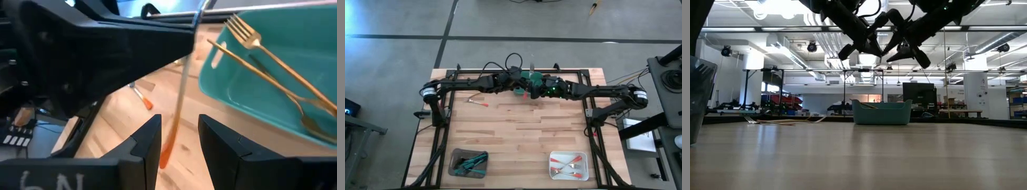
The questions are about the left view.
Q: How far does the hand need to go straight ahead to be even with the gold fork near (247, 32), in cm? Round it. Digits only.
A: 18
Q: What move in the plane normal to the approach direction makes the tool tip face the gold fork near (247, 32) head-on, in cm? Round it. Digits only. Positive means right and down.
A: (11, -5)
